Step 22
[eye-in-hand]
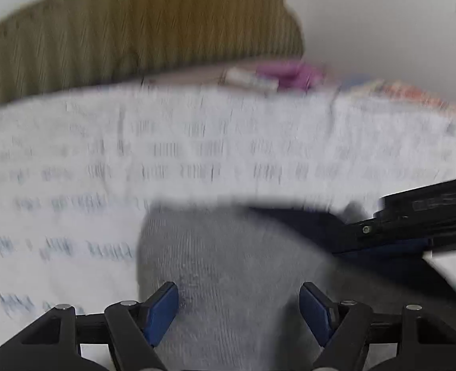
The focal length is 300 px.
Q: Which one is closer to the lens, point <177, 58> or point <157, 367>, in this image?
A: Point <157, 367>.
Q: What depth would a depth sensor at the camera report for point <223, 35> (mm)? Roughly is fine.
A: 1268mm.
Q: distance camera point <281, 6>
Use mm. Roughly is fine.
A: 1552mm.
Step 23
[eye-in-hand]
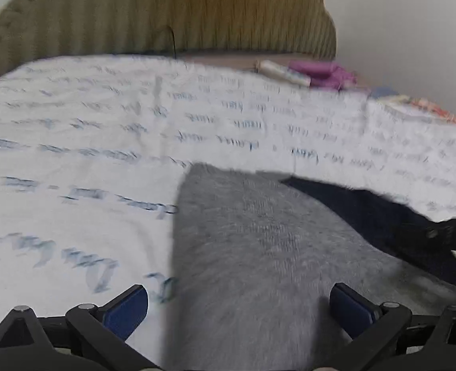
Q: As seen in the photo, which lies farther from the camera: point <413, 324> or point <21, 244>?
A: Point <21, 244>.
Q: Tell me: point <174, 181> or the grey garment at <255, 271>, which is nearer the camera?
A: The grey garment at <255, 271>.
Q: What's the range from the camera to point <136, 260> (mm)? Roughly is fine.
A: 167mm.
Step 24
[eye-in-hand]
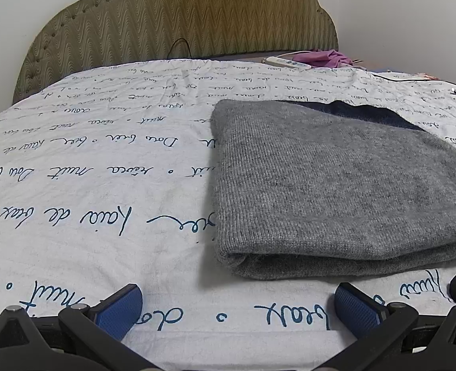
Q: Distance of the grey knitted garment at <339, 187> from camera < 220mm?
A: Yes.
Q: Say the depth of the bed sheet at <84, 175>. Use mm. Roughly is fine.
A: 231mm.
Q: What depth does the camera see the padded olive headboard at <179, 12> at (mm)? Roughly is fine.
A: 1034mm.
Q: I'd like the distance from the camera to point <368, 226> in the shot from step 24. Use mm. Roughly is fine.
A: 147mm.
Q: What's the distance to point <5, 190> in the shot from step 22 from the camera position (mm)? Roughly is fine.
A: 271mm.
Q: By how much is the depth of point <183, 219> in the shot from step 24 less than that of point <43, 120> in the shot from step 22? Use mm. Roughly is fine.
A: 281mm.
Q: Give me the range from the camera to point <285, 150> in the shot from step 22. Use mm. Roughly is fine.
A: 379mm.
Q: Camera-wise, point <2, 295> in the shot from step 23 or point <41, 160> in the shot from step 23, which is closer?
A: Point <2, 295> in the shot from step 23.
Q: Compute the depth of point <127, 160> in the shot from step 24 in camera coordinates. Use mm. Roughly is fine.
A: 254mm.
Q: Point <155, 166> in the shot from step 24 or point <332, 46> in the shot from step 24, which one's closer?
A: Point <155, 166> in the shot from step 24.
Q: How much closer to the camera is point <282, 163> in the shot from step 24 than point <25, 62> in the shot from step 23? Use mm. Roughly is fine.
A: 452mm.
